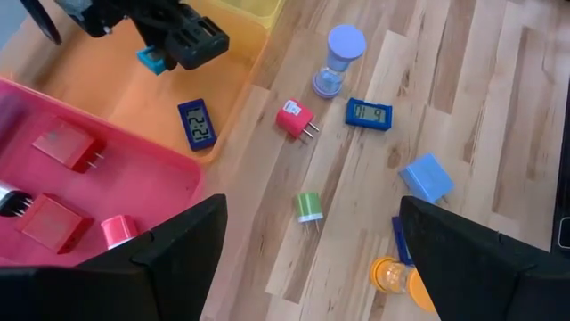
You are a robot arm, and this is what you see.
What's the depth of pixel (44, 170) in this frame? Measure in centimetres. 34.6cm.
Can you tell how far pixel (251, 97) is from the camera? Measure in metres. 0.402m.
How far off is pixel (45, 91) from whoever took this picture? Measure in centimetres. 36.7cm.
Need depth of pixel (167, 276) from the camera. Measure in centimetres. 6.5cm.
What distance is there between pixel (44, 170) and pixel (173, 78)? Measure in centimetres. 19.1cm.
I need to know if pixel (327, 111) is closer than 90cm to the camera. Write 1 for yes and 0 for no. 1
